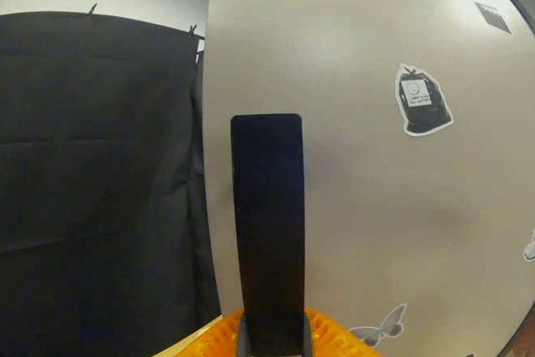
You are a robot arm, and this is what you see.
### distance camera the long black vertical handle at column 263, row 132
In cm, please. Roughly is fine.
~10 cm

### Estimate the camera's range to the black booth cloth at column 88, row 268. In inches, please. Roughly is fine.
~29 in

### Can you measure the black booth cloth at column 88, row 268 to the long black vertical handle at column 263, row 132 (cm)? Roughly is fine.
~97 cm

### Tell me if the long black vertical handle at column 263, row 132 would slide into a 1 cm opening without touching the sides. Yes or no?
no

